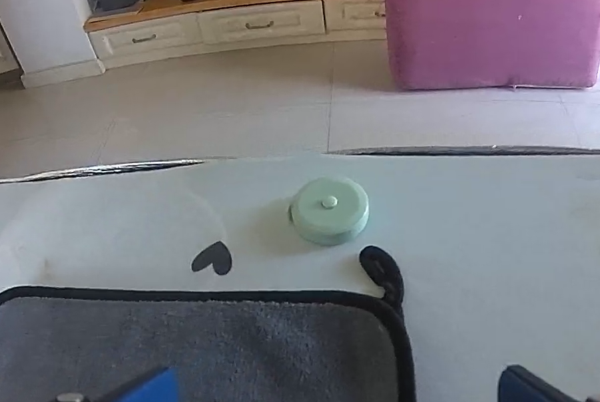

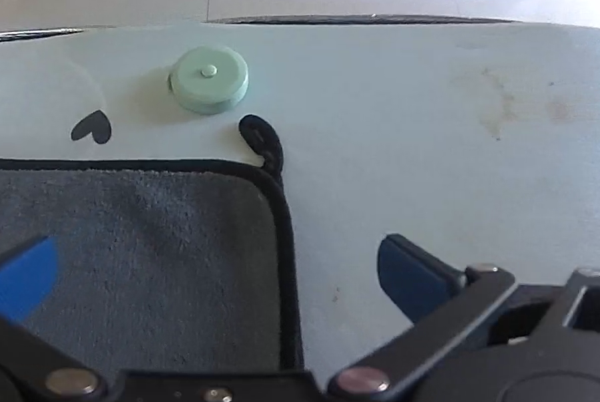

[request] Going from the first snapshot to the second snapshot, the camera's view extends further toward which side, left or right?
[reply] right
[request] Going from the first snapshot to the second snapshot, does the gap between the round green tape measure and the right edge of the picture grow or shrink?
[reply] grow
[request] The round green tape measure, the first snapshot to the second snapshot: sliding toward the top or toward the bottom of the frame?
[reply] toward the top
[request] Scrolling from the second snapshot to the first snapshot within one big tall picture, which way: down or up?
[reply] up
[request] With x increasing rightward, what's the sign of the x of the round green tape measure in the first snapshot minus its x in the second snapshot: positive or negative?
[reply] positive
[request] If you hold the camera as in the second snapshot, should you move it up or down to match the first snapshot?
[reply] up
